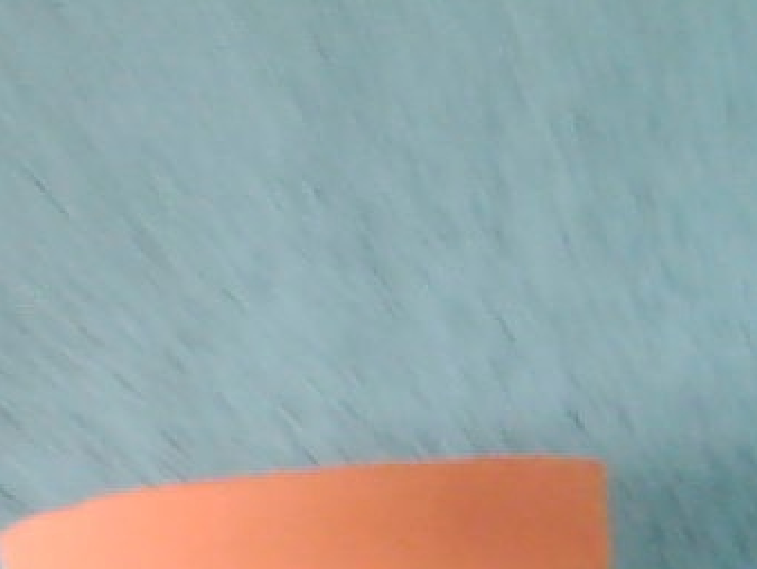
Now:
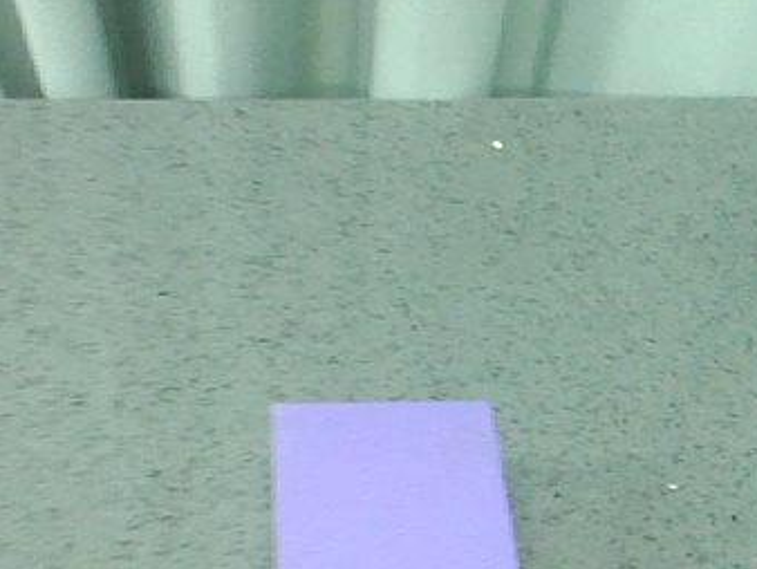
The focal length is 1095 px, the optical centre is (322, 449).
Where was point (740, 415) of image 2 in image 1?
[46, 252]
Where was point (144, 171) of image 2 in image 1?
out of view
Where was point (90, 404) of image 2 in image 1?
out of view
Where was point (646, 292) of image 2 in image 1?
out of view
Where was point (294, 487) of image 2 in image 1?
out of view
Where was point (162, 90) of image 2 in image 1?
out of view
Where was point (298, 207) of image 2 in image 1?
out of view
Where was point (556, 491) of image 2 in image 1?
out of view
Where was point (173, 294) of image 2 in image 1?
out of view
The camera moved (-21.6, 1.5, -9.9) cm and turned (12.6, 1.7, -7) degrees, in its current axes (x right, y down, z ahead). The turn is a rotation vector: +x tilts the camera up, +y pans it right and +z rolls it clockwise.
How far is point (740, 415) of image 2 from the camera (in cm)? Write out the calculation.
Same point in image 1: (46, 252)
Lens distortion: small
Corrected for the turn = (46, 252) rotated by (-12.6, -1.7, 7) degrees = (28, 460)
Disparity in x = 28 - 740 = -712 px
Pixels from centre = 28 - 322 = -294 px
Depth = (focal length * move right - pixels from centre * move ahead) / disparity = (1095 * (-21.6) - (-294) * (-9.9)) / (-712) = (-23652 - 2910.6) / (-712) = -26562.6 / (-712) = 37.3 cm
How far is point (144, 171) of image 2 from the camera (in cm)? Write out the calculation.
Same point in image 1: out of view, so can't triangulate
Depth by eye ~ 44.3 cm
